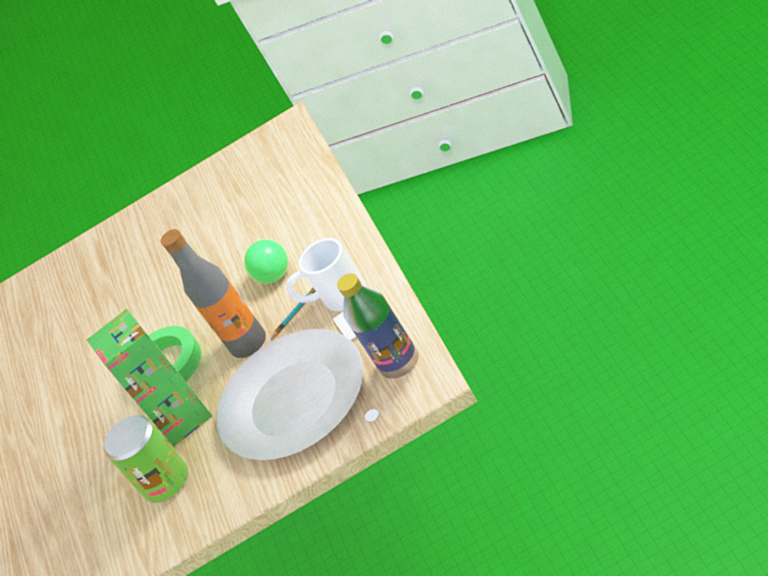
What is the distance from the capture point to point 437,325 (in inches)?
128.29

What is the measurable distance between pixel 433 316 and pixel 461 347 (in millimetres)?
123

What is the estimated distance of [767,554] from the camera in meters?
2.588

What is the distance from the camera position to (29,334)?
8.421 feet

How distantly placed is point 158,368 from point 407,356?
34.0cm

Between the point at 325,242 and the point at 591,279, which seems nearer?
the point at 325,242

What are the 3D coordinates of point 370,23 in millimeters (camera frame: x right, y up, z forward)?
(-29, 546, 3294)

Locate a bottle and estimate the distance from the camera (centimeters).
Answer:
(377,328), 208.9 centimeters

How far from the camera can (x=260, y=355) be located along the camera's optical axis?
2.276 metres

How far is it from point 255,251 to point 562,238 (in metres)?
1.075

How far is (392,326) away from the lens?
6.904 feet

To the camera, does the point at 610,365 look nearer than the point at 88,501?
No

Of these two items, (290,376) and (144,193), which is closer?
(290,376)

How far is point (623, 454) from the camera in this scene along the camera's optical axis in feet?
9.325

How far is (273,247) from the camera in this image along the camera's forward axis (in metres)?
2.360

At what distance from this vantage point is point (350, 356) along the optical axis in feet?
7.213

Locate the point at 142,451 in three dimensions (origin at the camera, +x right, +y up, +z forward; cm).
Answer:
(-32.1, -21.7, 211.5)

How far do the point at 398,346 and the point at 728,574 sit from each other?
815 millimetres
